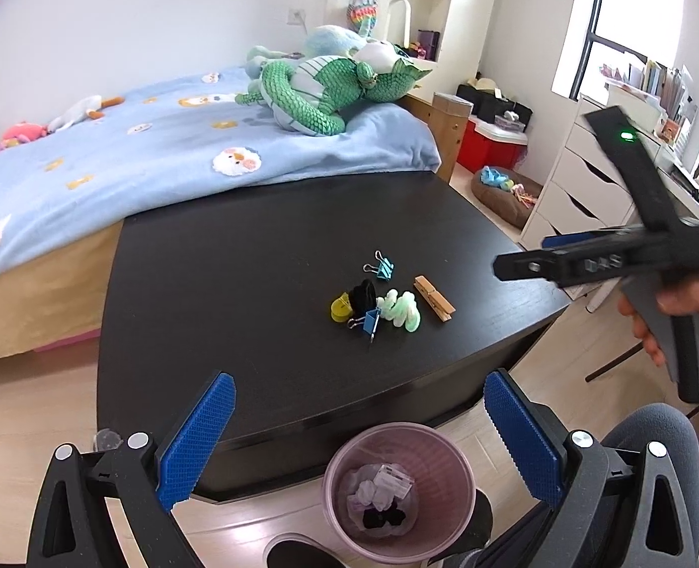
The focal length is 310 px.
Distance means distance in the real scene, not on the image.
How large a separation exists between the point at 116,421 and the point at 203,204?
0.340 meters

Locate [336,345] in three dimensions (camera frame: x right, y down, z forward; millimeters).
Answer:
(-12, 58, 288)

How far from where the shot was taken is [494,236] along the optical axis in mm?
456

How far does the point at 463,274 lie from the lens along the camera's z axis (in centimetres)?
37.9

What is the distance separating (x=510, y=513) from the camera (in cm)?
45.8

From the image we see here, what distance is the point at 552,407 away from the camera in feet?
2.120

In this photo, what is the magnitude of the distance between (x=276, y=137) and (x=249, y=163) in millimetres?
98

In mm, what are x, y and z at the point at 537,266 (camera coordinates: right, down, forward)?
(113, -11, 162)

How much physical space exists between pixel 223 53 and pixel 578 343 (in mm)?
1874

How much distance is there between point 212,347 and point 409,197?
15.39 inches

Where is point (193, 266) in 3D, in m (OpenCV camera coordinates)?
(-0.188, -0.022, 0.340)

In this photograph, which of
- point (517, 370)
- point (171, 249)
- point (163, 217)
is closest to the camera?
point (171, 249)

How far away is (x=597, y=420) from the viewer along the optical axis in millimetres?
609

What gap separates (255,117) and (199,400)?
81.2 centimetres

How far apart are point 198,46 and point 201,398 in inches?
62.17

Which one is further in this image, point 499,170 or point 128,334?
point 499,170

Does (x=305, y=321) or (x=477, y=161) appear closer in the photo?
(x=305, y=321)

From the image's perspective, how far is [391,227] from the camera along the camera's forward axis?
0.434m

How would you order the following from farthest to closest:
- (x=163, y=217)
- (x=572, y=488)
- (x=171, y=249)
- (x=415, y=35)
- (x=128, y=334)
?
(x=415, y=35) → (x=163, y=217) → (x=171, y=249) → (x=128, y=334) → (x=572, y=488)

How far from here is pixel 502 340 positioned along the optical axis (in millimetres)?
314

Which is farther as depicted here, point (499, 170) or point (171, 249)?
point (499, 170)

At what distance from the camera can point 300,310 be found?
31.2 centimetres

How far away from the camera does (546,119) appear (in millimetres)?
1297
